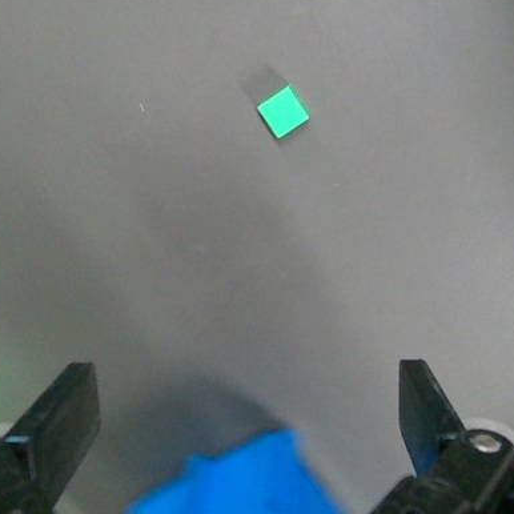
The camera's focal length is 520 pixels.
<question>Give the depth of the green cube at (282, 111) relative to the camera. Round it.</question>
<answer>About 48 cm.</answer>
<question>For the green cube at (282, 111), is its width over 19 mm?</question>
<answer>Yes.</answer>
